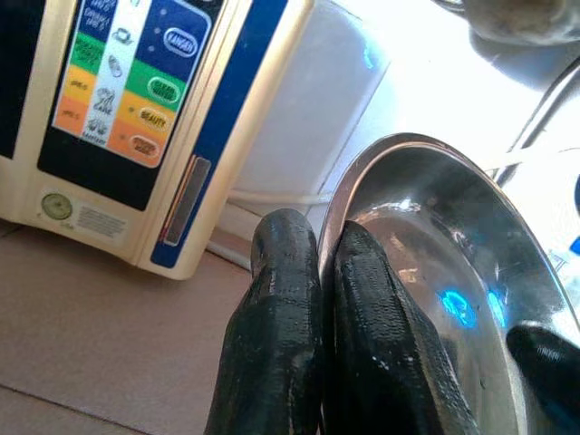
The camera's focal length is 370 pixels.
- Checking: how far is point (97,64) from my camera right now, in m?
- 0.213 m
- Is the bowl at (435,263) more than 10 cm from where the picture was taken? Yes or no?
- yes
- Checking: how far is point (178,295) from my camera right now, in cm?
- 29.9 cm
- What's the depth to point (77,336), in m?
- 0.223 m
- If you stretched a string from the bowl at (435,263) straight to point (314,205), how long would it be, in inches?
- 10.1 in
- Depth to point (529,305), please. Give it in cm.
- 19.1 cm
